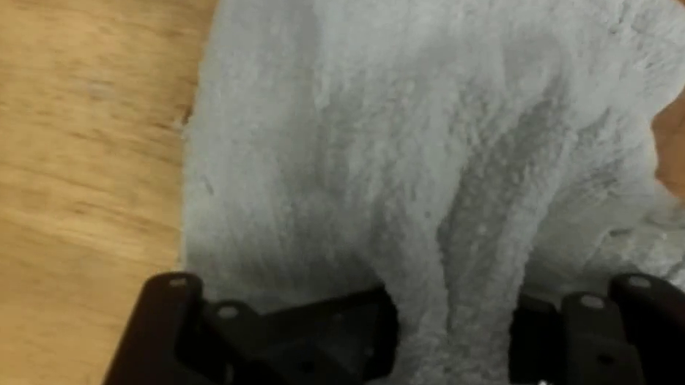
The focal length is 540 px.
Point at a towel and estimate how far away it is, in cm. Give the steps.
Location: (445, 68)
Endpoints: (185, 157), (656, 157)
Apparent span = 656 - 185 = 471 px
Actual span: about 12.6 cm
Depth = focal length * actual span / apparent span = 540 * 12.6 / 471 = 14.4 cm
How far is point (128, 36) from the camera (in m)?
0.15
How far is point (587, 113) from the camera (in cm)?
14.0
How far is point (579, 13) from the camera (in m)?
0.14
